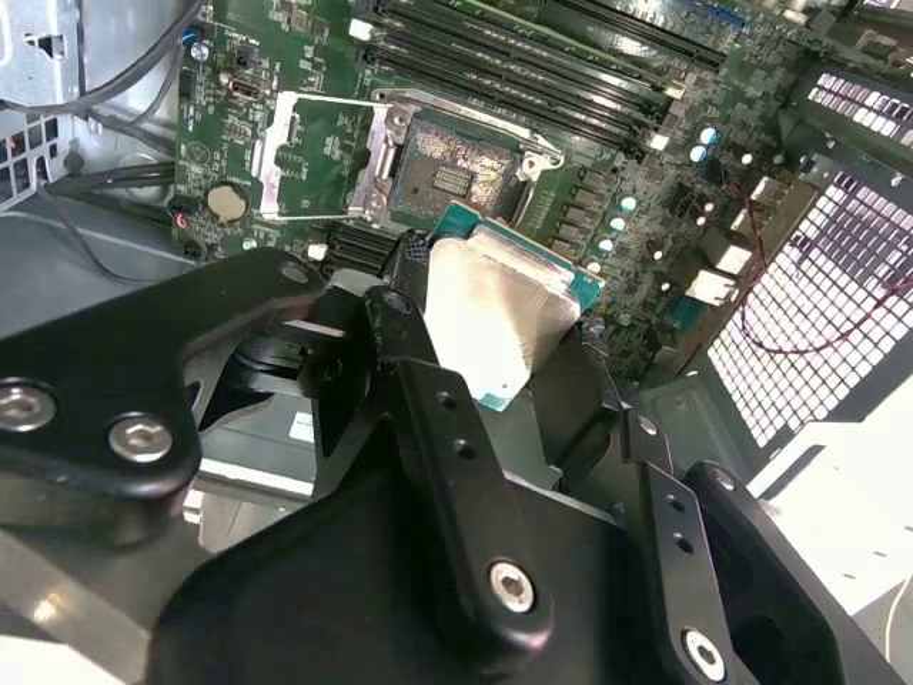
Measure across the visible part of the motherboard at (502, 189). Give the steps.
Real size ≈ 32.1 cm
Edge pixels: (177, 189), (788, 189)
Size in the image = 788 - 177 = 611 px
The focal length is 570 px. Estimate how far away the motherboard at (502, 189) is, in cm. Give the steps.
Distance from the camera = focal length * real size / size in the image = 570 * 32.1 / 611 = 29.9 cm
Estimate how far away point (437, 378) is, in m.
0.09
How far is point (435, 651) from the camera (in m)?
0.06
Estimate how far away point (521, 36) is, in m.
0.26
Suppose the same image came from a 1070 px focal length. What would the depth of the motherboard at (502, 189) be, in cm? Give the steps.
Distance from the camera = focal length * real size / size in the image = 1070 * 32.1 / 611 = 56.2 cm
